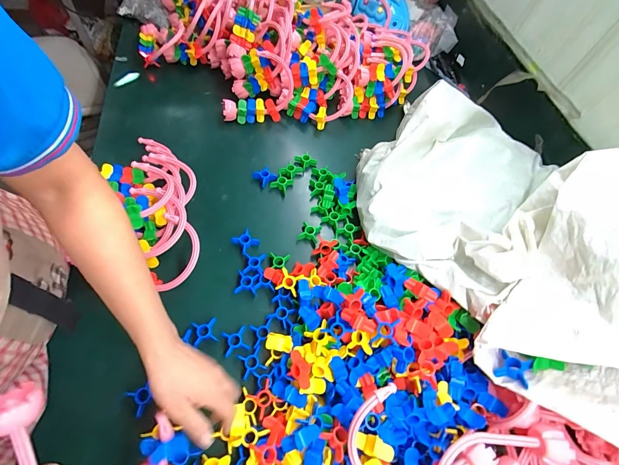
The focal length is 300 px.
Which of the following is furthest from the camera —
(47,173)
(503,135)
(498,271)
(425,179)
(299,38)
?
(299,38)

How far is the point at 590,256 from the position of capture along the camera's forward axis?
1.248 feet

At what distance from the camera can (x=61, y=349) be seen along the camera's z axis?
0.50 metres

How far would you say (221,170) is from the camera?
713 mm

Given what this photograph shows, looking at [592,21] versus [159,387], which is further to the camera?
[592,21]

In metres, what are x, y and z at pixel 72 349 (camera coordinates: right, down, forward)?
(-0.396, 0.195, 0.508)

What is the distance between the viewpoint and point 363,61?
857 millimetres

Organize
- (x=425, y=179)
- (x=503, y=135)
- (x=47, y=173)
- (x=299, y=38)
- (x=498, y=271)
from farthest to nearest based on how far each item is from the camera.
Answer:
1. (x=299, y=38)
2. (x=503, y=135)
3. (x=425, y=179)
4. (x=498, y=271)
5. (x=47, y=173)

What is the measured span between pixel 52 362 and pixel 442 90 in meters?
0.83

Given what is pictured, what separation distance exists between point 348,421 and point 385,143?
21.07 inches

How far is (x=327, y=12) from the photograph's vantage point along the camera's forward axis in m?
0.85

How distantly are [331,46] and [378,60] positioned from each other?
13.7 centimetres

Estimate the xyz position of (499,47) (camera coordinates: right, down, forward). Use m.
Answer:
(0.497, -0.483, 0.796)

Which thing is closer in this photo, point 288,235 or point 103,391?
point 103,391

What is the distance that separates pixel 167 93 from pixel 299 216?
54.6 cm

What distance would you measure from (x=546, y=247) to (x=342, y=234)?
34.5 cm

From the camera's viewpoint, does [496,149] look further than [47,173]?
Yes

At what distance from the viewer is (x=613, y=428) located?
36.7cm

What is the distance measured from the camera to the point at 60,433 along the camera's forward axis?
44.1cm

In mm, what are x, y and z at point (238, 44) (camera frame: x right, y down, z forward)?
(-179, -473, 765)

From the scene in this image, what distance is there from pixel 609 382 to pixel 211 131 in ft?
2.91

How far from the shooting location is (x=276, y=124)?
0.80m

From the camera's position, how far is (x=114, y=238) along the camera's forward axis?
33.5cm
